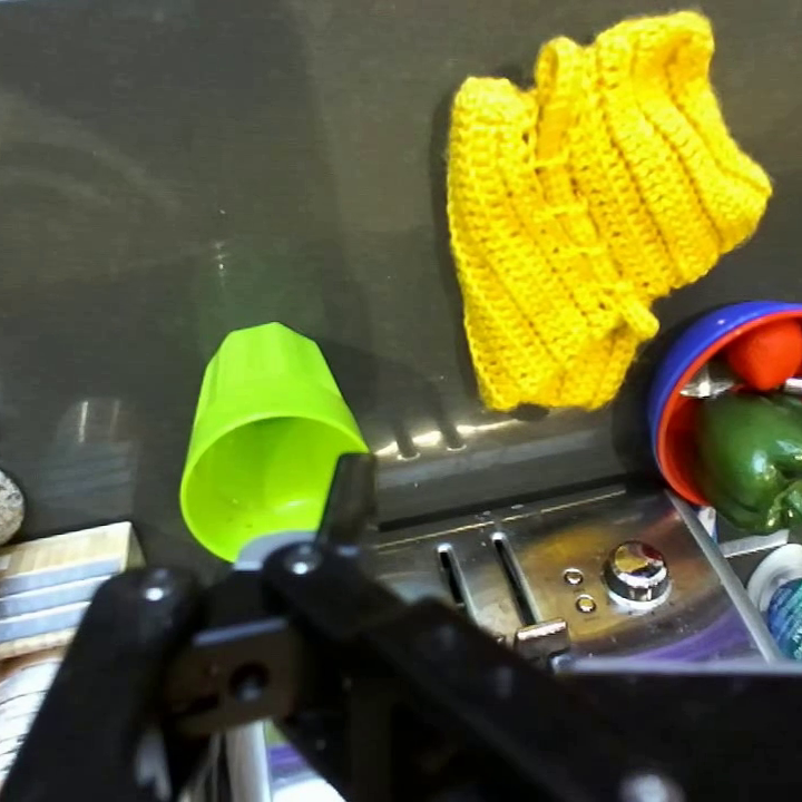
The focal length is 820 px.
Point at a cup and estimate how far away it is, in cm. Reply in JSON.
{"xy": [277, 399], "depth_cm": 34.9}
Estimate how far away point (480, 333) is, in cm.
44.0
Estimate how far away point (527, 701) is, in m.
0.083
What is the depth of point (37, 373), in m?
0.422
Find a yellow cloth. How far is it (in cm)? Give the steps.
Location: (609, 191)
Endpoints: (454, 250), (767, 177)
Size in the image = √((767 − 454)² + (250 − 177)²) = 321 px
Real size ≈ 16.9 cm
Depth = focal length × real size / size in the image = 820 × 16.9 / 321 = 43.2 cm
